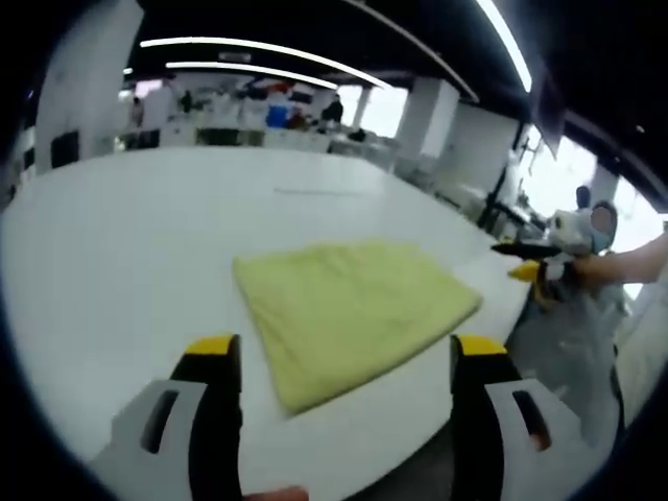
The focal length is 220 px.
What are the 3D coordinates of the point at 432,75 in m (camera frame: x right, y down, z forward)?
(1.984, -3.735, 3.581)

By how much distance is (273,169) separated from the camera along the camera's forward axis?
711 millimetres

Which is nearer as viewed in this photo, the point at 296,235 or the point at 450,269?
the point at 296,235

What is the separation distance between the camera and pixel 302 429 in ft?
0.442

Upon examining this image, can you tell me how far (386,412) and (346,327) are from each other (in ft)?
0.366

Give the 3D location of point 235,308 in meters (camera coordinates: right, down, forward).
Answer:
(-0.123, 0.074, 0.225)

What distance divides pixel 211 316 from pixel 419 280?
0.323 m

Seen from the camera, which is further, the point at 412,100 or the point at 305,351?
the point at 412,100

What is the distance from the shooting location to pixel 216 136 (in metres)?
2.493

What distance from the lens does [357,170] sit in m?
1.034

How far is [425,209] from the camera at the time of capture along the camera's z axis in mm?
785

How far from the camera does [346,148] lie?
264.9 cm

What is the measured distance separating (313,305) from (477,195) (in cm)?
239.4

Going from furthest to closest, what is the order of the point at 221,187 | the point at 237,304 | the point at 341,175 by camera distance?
the point at 341,175 → the point at 221,187 → the point at 237,304

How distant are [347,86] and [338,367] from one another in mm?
8706

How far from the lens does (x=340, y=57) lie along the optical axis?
4165mm

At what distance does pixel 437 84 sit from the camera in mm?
3273

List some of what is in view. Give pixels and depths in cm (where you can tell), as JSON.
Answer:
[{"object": "white table", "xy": [125, 240]}, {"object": "folded pale yellow garment", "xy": [350, 311], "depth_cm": 26.9}]
